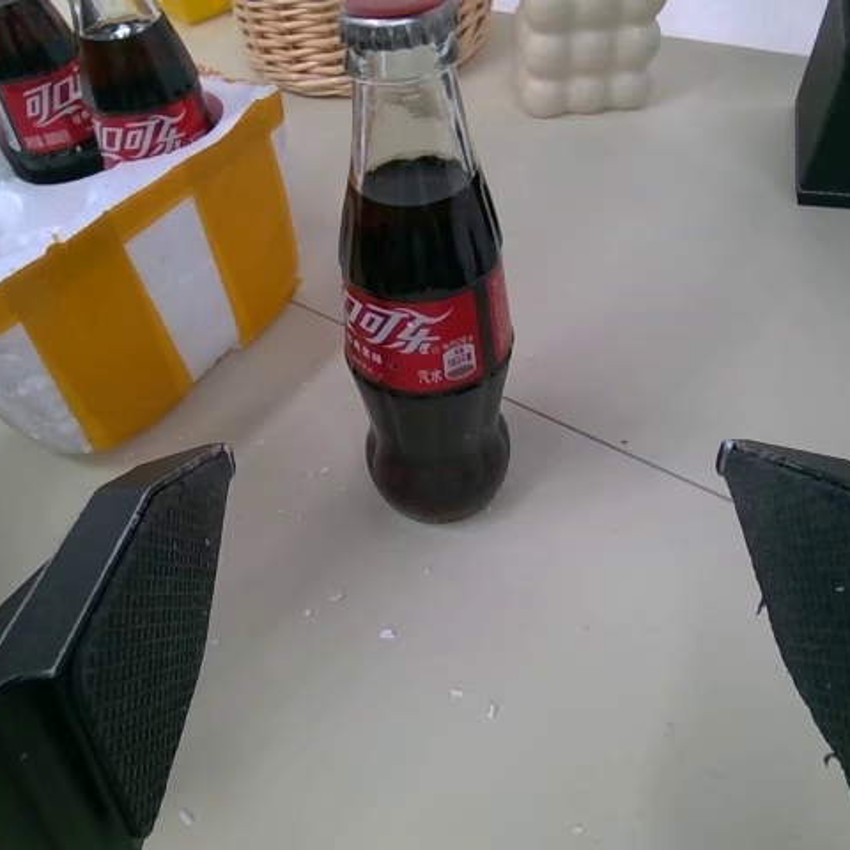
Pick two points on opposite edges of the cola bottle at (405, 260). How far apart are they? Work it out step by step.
Real span ≈ 4.6 cm
Edges: (342, 264), (500, 255)
Span in pixels = √((500 − 342)² + (264 − 255)²) = 158 px
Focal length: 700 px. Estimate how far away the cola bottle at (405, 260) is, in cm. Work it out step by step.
Depth = focal length × real span ÷ span in pixels = 700 × 4.6 ÷ 158 = 20.4 cm
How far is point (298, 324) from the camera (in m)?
0.37
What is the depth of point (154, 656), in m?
0.07
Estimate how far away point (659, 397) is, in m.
0.30
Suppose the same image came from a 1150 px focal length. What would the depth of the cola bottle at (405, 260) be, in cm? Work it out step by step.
Depth = focal length × real span ÷ span in pixels = 1150 × 4.6 ÷ 158 = 33.5 cm
